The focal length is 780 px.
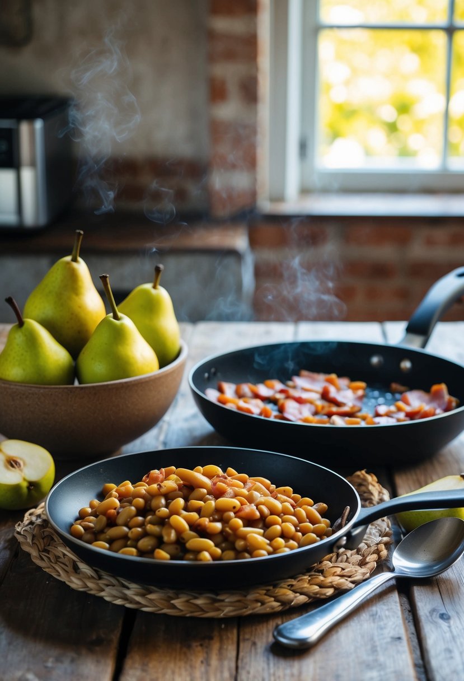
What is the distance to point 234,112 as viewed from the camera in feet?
8.85

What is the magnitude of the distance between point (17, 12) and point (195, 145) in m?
0.77

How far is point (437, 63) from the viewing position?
9.52ft

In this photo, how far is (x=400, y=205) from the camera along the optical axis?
2816 mm

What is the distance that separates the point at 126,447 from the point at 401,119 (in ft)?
7.39

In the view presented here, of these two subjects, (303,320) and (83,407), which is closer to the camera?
(83,407)

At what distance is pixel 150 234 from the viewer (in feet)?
8.70

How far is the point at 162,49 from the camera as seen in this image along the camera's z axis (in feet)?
9.11

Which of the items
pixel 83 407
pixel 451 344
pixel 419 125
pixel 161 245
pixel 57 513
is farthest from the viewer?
pixel 419 125

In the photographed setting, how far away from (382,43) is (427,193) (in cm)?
58

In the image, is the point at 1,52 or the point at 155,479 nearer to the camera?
the point at 155,479

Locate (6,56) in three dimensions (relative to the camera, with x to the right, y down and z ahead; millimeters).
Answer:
(-820, -1035, 2844)

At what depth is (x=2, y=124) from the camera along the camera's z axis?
2350mm

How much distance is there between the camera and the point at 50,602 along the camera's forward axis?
2.55ft

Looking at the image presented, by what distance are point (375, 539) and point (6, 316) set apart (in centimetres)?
199

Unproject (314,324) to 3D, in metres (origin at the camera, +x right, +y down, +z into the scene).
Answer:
(0.19, -0.04, 1.84)

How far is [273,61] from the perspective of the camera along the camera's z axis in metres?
2.77

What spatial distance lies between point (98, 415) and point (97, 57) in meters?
2.13

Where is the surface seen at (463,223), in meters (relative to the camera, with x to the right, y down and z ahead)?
(0.79, -0.40, 2.67)

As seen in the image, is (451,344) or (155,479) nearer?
(155,479)

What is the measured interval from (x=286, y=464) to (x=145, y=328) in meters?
0.34

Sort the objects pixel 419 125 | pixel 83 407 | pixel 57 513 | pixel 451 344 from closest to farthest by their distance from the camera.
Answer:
pixel 57 513 < pixel 83 407 < pixel 451 344 < pixel 419 125

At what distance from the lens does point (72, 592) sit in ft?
2.61
